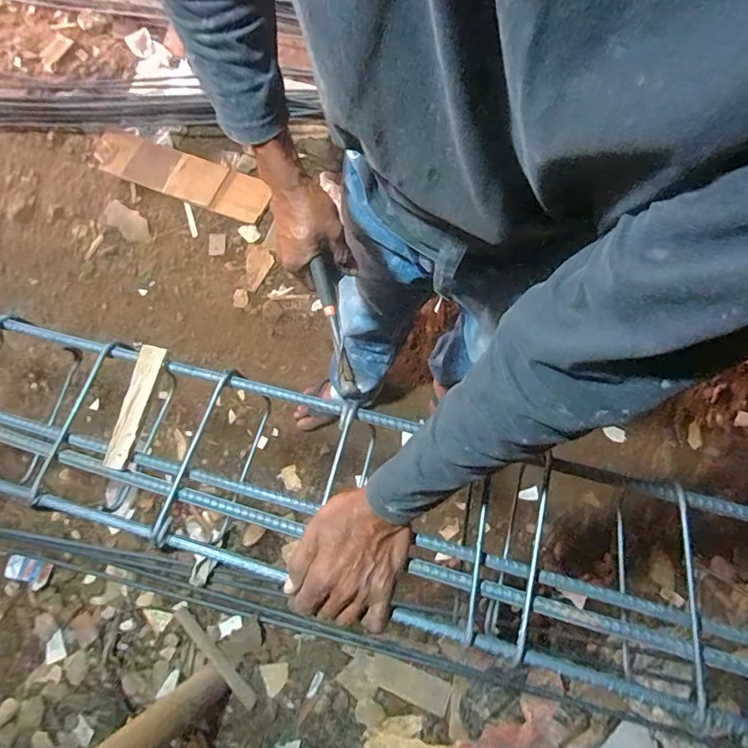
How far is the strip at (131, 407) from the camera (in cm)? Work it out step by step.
Opposite edges: (155, 345), (113, 469)
Physical size ≈ 15.1 cm
Apparent size = √((155 − 113)² + (469 − 345)²) = 131 px
Focal length ≈ 460 px
Depth = focal length × physical size / apparent size = 460 × 15.1 / 131 = 53.0 cm
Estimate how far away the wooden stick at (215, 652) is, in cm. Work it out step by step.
Opposite edges: (176, 607), (253, 706)
Physical size ≈ 31.4 cm
Apparent size = √((253 − 176)² + (706 − 607)²) = 125 px
Depth = focal length × physical size / apparent size = 460 × 31.4 / 125 = 115.6 cm
